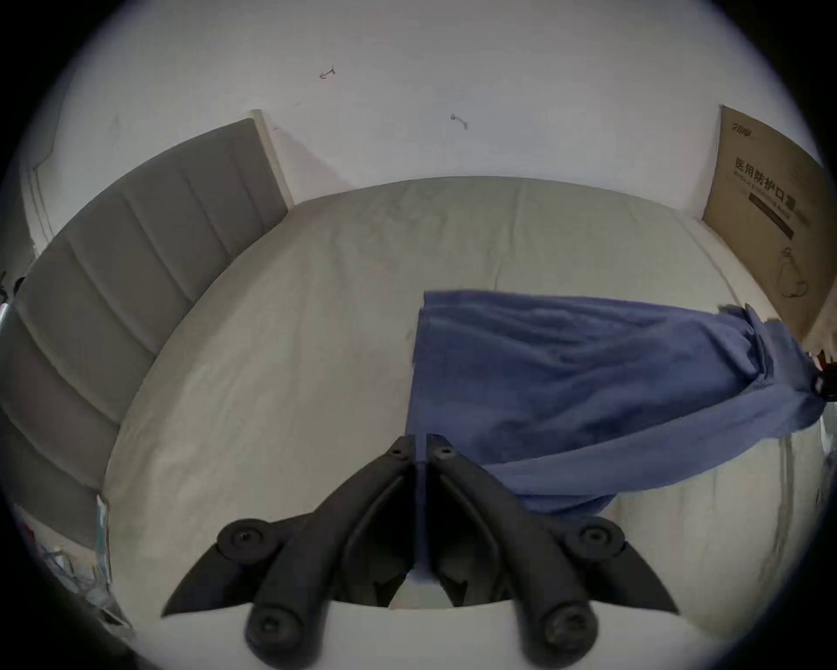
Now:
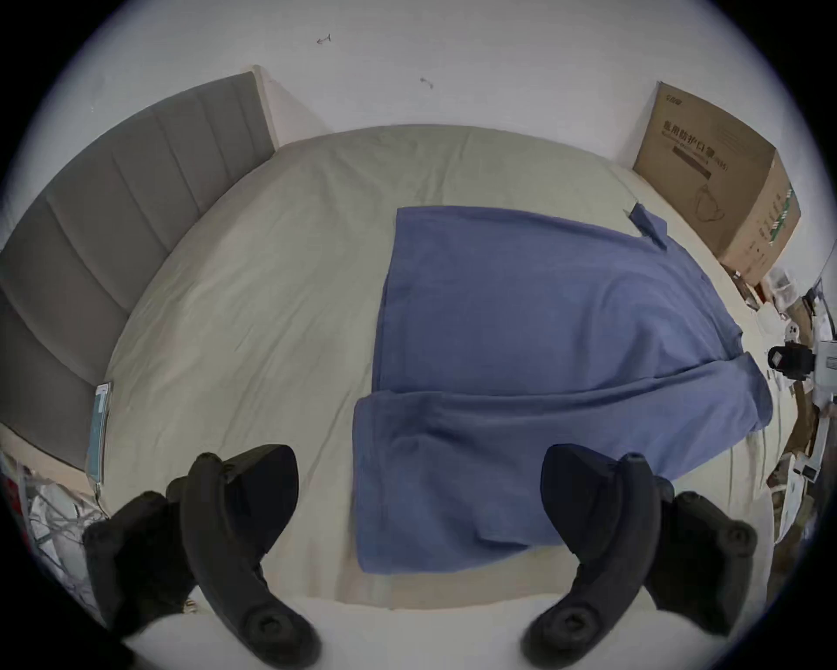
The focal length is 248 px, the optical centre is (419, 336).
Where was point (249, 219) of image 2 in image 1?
[215, 352]
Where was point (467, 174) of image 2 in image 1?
[518, 295]
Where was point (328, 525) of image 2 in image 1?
out of view
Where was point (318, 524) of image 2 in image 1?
out of view
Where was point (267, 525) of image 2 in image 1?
on the gripper
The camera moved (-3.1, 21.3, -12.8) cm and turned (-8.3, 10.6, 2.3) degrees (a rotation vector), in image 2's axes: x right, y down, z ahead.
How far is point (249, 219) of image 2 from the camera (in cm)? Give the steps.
Match in image 1: (215, 352)
Lens distortion: too large to triangulate
Estimated depth ≈ 35.0 cm
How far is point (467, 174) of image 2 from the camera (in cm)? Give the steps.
Match in image 1: (518, 295)
Lens distortion: too large to triangulate
Estimated depth ≈ 39.2 cm
